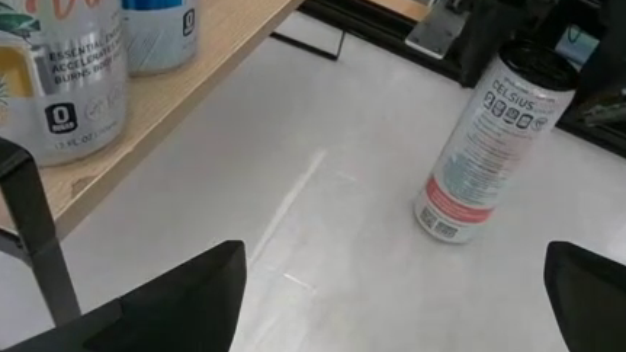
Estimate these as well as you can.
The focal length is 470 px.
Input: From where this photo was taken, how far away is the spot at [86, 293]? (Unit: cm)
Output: The spot at [86, 293] sits about 29.2 centimeters away.
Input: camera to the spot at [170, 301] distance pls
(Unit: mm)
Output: It's roughly 76 millimeters from the lens.
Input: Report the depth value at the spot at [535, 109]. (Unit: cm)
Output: The camera is 26.6 centimeters from the spot at [535, 109].
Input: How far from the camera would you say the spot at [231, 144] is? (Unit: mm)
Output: 404 millimeters.
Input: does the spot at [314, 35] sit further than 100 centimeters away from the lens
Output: nope
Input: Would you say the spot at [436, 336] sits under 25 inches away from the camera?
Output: yep
